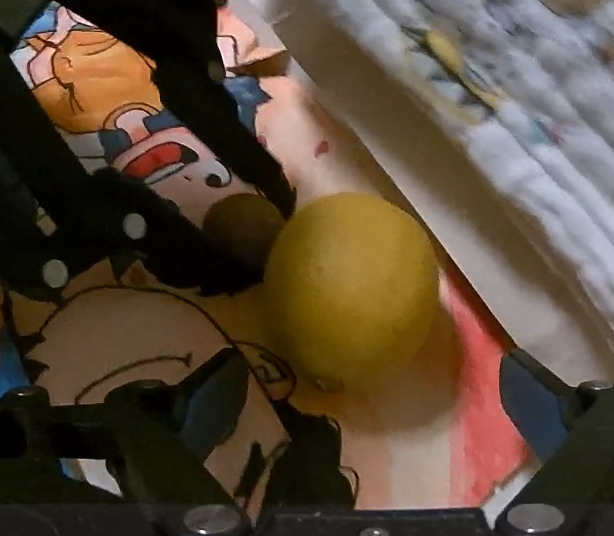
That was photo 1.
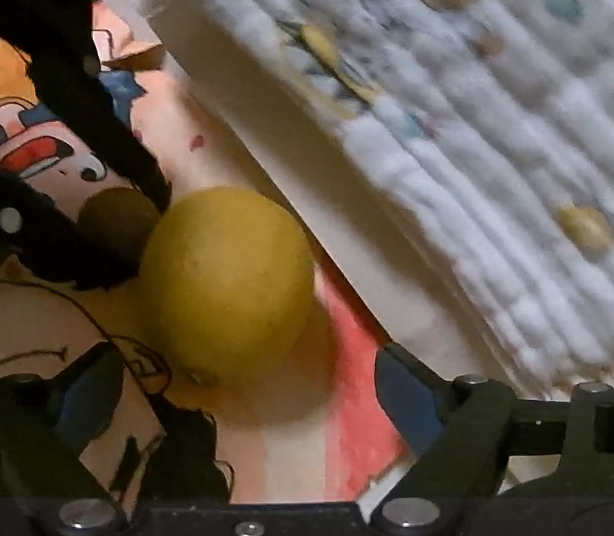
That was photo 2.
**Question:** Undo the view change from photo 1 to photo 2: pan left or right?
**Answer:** left

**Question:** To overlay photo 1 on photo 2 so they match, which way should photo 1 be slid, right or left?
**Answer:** left

